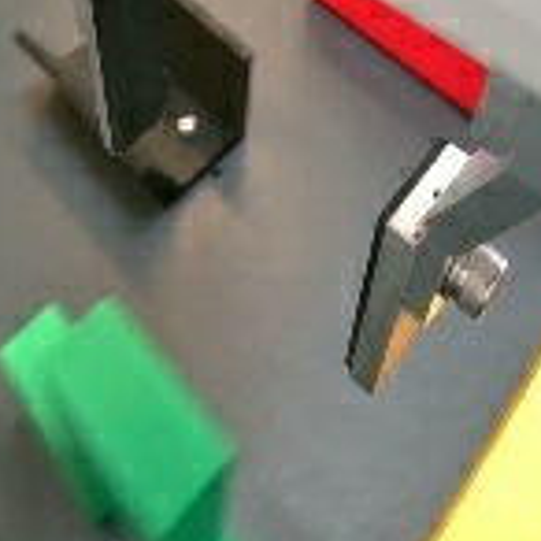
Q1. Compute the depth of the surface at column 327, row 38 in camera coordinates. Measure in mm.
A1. 437 mm

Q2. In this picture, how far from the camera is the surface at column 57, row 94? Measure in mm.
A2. 381 mm

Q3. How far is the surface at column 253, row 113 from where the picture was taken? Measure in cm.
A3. 39.2 cm

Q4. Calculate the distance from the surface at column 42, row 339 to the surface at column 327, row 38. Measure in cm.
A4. 28.0 cm

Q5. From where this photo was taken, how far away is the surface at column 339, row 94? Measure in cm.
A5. 40.9 cm

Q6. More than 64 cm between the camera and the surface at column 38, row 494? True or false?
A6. false

